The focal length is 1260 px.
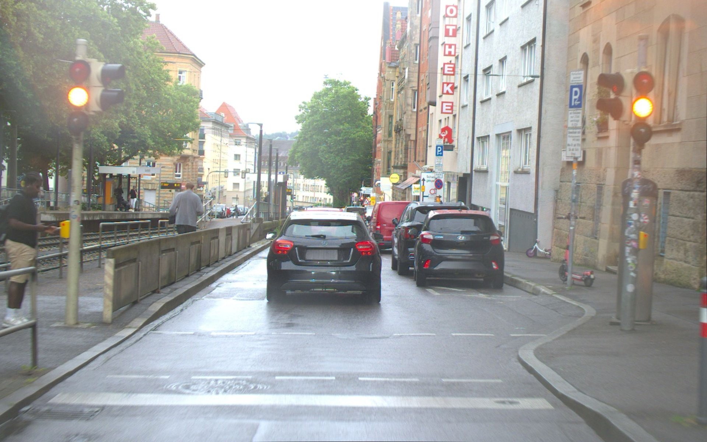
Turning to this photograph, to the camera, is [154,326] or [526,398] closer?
[526,398]

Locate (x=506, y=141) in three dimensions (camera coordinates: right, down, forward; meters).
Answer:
(5.81, -2.78, 47.28)

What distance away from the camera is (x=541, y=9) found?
3994 centimetres

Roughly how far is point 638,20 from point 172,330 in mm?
16192

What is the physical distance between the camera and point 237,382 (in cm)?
986

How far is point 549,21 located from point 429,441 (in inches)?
1268

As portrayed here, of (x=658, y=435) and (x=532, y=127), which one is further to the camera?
(x=532, y=127)

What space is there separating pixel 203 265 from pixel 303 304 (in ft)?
17.6

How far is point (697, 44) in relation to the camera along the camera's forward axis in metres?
22.4

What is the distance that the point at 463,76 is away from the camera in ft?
206

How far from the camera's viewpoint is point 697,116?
72.4ft

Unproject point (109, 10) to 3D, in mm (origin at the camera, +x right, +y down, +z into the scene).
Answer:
(-11452, -9729, 59910)

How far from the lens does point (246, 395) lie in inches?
362

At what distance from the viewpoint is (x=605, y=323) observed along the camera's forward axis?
1482 centimetres

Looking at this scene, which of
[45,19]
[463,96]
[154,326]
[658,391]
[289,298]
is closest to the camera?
[658,391]

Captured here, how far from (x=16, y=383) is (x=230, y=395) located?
153 cm

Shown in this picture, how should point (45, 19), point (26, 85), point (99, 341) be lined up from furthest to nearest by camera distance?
1. point (26, 85)
2. point (45, 19)
3. point (99, 341)

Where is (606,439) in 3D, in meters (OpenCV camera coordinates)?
(1.55, 1.35, 7.65)

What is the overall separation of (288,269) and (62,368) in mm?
8752

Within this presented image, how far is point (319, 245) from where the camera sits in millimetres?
18461

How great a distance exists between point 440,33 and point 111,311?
58.0 m

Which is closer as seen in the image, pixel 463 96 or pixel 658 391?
pixel 658 391

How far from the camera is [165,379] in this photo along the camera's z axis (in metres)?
9.86
